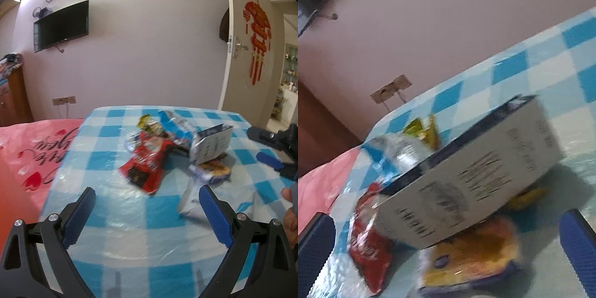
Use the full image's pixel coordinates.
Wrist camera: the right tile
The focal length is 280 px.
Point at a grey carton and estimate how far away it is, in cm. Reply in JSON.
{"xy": [470, 195], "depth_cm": 18.4}
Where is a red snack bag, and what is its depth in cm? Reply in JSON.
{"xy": [368, 253], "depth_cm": 24.4}
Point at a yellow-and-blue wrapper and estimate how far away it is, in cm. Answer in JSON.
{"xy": [475, 258], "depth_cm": 17.6}
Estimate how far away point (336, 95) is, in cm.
200.4
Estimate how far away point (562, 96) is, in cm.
26.2
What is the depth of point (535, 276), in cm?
15.9
